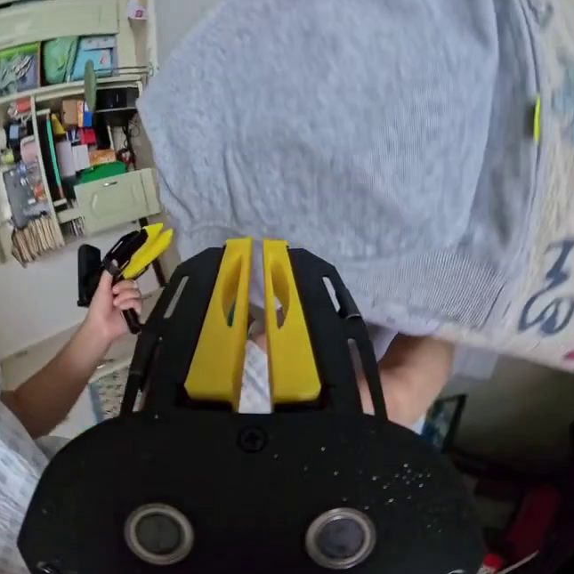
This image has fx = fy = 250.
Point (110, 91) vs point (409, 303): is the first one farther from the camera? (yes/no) yes
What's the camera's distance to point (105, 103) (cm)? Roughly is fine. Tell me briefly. About 151 cm.
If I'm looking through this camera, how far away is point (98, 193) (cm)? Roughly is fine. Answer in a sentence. I'd say 182 cm.
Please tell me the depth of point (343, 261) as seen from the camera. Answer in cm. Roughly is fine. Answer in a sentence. I'd estimate 27 cm.
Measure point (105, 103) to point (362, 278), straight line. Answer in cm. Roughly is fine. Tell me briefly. Best guess: 268 cm.
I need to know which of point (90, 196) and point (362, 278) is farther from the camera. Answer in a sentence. That would be point (90, 196).
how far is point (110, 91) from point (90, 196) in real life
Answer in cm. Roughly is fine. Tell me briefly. Just about 104 cm.
